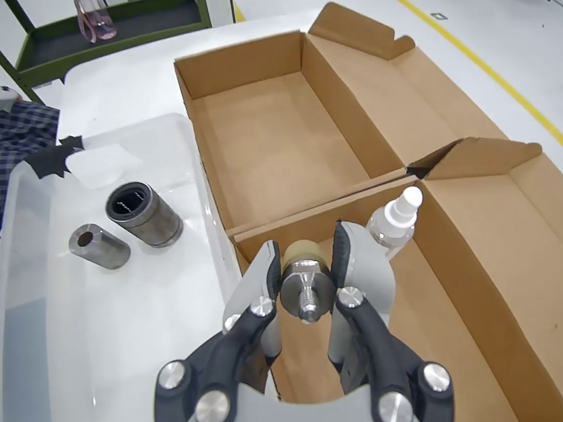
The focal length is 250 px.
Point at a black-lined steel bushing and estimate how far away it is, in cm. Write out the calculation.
Pixel: (143, 214)
Opposite edges: (132, 234), (158, 195)
Apparent size = √((158 - 132)² + (234 - 195)²) = 47 px
Actual size ≈ 5.1 cm
Depth = focal length · actual size / apparent size = 250 · 5.1 / 47 = 27.1 cm
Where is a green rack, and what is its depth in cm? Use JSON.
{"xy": [150, 10], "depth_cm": 86.1}
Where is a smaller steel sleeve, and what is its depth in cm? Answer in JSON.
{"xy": [97, 246], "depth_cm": 25.6}
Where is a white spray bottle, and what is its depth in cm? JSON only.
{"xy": [397, 219], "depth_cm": 18.7}
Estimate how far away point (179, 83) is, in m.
0.34
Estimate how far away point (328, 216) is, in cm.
26.4
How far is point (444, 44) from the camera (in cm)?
164.8
